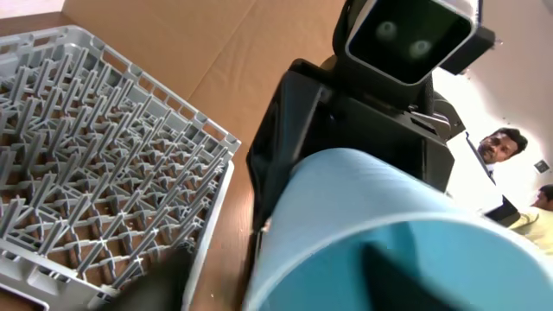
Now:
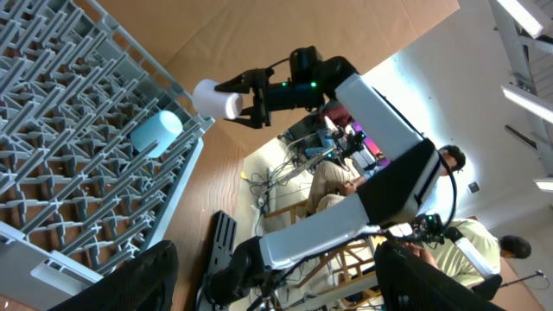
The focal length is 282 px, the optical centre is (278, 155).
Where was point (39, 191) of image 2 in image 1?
[90, 231]
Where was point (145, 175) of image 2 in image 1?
[182, 204]
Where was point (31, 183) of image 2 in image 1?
[83, 225]
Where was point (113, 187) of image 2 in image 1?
[153, 220]
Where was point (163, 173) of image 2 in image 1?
[198, 199]
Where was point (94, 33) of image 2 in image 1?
[123, 82]
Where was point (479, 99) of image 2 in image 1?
[528, 69]
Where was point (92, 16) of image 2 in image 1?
[119, 68]
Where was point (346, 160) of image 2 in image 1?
hidden
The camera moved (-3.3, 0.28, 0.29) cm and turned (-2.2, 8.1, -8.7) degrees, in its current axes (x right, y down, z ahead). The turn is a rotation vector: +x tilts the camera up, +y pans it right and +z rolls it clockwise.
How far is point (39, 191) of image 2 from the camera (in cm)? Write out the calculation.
Match in image 1: (90, 231)
Lens distortion: small
Corrected for the turn = (90, 231) rotated by (2.2, -8.1, 8.7) degrees = (18, 192)
Parallax in x = 18 - 39 = -21 px
Pixels from centre = 18 - 278 = -260 px
Depth = (focal length × move right - pixels from centre × move ahead) / parallax = (282 × (-3.3) - (-260) × 0.29) / (-21) = (-930.6 - (-75.4)) / (-21) = -855.2 / (-21) = 40.7 cm
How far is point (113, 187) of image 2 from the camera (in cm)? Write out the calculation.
Match in image 1: (153, 220)
Lens distortion: small
Corrected for the turn = (153, 220) rotated by (2.2, -8.1, 8.7) degrees = (95, 189)
Parallax in x = 95 - 113 = -18 px
Pixels from centre = 95 - 278 = -183 px
Depth = (focal length × move right - pixels from centre × move ahead) / parallax = (282 × (-3.3) - (-183) × 0.29) / (-18) = (-930.6 - (-53.07)) / (-18) = -877.53 / (-18) = 48.8 cm
